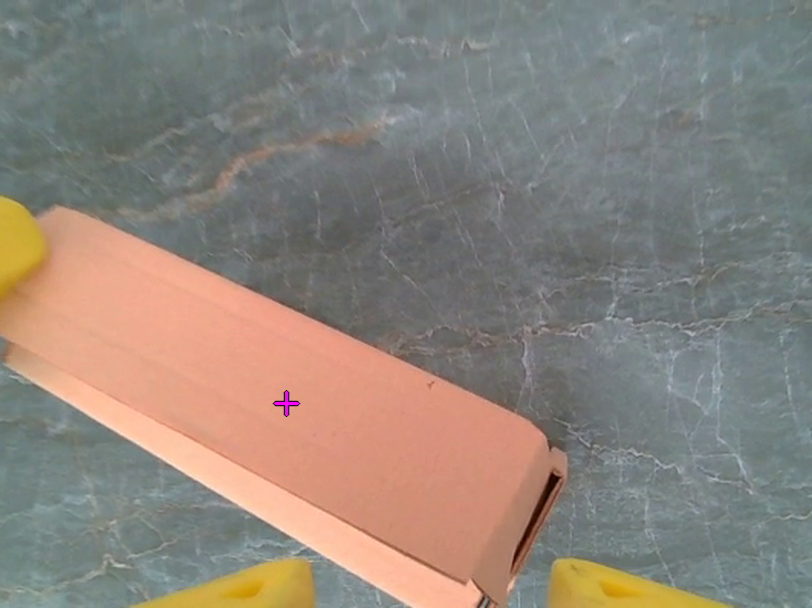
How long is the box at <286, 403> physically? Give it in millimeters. Somewhere around 139 millimetres.
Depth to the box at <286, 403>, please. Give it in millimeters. The box at <286, 403> sits about 129 millimetres away.
